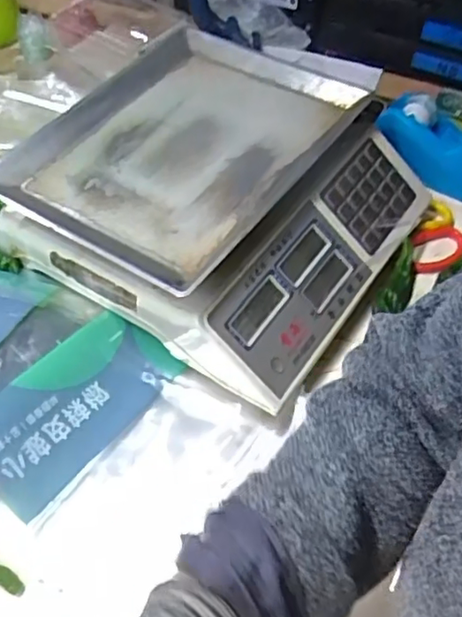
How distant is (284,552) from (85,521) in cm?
28.8

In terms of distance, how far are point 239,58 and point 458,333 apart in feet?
1.757

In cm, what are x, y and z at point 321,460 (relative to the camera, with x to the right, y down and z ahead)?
(4.7, 8.0, 32.1)

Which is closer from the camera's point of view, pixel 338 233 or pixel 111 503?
pixel 111 503

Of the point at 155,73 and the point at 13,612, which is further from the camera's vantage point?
the point at 155,73

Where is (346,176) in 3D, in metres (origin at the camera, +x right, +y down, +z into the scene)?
(0.119, -0.134, 0.668)

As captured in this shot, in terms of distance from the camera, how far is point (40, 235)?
0.599m

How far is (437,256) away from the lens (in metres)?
0.727

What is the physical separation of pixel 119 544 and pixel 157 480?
64mm

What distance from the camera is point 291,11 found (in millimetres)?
928

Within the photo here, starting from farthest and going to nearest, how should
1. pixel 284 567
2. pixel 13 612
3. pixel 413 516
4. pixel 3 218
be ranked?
pixel 3 218 > pixel 13 612 > pixel 413 516 > pixel 284 567

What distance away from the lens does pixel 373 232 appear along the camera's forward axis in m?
0.672

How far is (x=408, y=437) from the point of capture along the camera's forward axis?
339mm

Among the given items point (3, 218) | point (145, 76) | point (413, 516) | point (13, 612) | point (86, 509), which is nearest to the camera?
point (413, 516)

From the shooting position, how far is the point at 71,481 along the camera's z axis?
1.716 feet

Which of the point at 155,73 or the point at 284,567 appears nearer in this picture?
the point at 284,567

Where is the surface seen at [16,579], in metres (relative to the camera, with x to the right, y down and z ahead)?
(-0.173, 0.218, 0.472)

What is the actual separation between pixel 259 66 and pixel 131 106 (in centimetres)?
15.8

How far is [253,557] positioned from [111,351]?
353 millimetres

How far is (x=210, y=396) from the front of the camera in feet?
2.032

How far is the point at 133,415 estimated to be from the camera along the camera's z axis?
586 mm

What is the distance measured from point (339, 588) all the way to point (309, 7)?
2.752 feet

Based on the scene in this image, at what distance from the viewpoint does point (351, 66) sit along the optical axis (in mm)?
876
